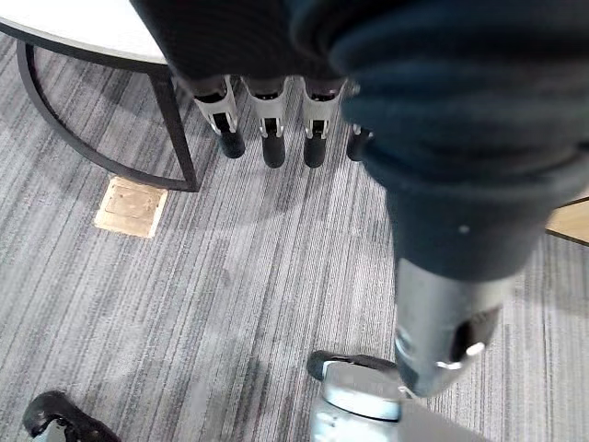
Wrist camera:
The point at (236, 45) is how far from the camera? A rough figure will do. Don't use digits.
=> eighty millimetres
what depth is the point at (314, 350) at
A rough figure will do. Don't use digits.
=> five hundred ninety-three millimetres
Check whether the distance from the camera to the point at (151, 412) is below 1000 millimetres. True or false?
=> true
